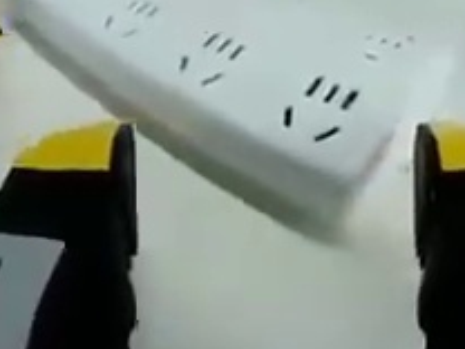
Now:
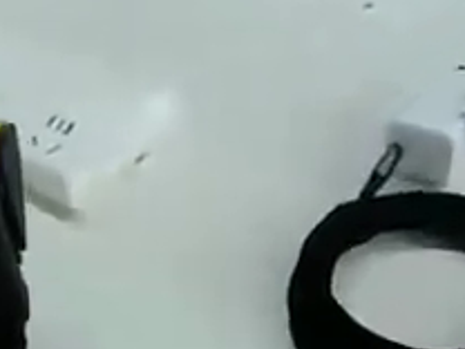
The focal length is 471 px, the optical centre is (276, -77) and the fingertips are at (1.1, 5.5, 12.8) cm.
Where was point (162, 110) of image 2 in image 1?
[446, 67]
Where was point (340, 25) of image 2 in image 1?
out of view
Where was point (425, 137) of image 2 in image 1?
out of view
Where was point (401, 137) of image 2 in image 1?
out of view
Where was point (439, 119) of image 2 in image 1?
out of view
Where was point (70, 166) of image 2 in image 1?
[355, 158]
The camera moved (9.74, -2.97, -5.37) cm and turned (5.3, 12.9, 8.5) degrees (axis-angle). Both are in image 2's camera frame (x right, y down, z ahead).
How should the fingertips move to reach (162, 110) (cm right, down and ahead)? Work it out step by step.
Match in image 1: (446, 67)
Lens distortion: too large to triangulate
Estimated depth ~ 23.1 cm
Right of the camera ~ -6.1 cm
Down from the camera ~ 10.0 cm
Offset = (right, down, depth) - fingertips = (-6.1, 10.0, 23.1) - (1.1, 5.5, 12.8) = (-7.2, 4.5, 10.3) cm
Between the fingers? no
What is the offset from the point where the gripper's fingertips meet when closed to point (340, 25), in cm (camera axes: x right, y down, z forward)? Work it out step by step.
Match in image 1: out of view, so can't triangulate
Estimated depth ~ 35.4 cm
Right of the camera ~ 4.9 cm
Down from the camera ~ 7.9 cm
Offset = (right, down, depth) - fingertips = (4.9, 7.9, 35.4) - (1.1, 5.5, 12.8) = (3.8, 2.4, 22.6) cm
Between the fingers? no
